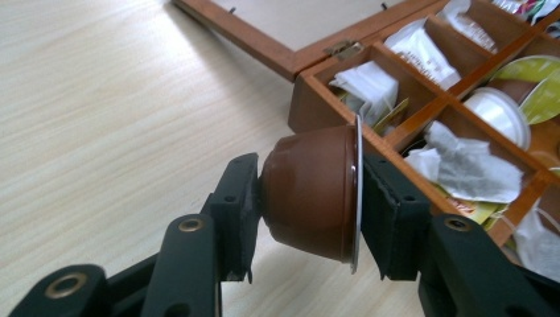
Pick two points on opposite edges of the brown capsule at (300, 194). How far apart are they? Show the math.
Physical span ≈ 3.3 cm
Edge pixels: (260, 194), (361, 194)
Span in pixels = 361 - 260 = 101 px
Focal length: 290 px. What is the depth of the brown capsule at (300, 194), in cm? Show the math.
Distance = focal length * physical span / span in pixels = 290 * 3.3 / 101 = 9.5 cm
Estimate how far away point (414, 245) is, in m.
0.07
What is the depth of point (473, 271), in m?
0.05
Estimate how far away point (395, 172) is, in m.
0.09
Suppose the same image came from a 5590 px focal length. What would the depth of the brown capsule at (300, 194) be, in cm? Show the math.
Distance = focal length * physical span / span in pixels = 5590 * 3.3 / 101 = 182.6 cm
